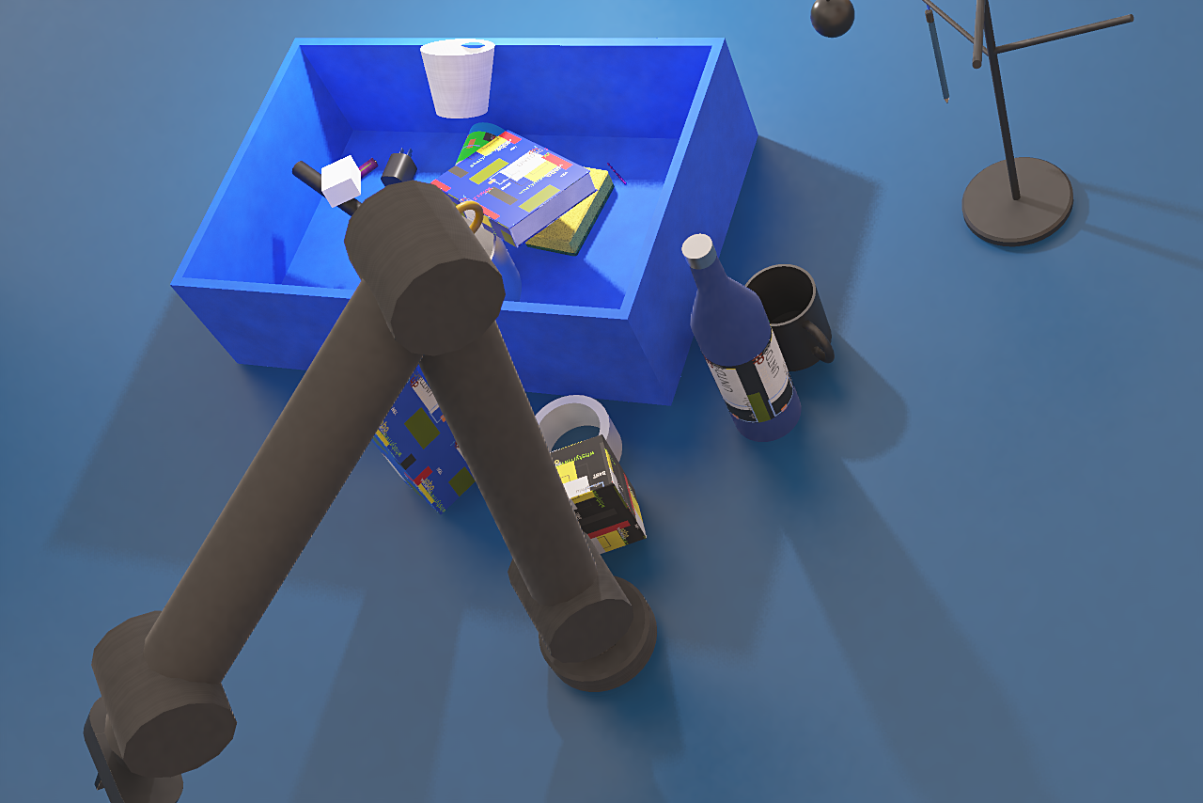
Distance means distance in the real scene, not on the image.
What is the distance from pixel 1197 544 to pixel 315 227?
1195 mm

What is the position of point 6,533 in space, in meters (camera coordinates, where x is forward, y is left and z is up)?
(2.077, 0.749, -0.166)

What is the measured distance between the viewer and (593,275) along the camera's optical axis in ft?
6.579

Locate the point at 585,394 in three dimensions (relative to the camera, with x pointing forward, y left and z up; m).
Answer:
(1.906, 0.019, 0.008)

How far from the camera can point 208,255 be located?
2.022 m

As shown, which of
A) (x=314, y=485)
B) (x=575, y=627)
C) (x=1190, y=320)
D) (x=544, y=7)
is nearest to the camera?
(x=314, y=485)

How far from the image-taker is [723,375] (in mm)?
1707

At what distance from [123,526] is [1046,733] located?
1.123 metres

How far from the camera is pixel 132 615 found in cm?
194.3

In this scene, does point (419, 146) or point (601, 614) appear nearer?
point (601, 614)

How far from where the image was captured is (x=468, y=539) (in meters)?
1.854

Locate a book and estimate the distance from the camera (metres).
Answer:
[517, 186], 1.935 metres

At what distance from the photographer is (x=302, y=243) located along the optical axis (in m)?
2.194

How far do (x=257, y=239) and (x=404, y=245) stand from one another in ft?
3.109

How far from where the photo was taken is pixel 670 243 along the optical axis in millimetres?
1823

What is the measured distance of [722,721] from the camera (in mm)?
1640

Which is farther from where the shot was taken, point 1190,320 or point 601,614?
point 1190,320

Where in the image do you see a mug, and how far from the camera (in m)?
[787, 303], 1.870 m

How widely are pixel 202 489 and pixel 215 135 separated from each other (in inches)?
24.01
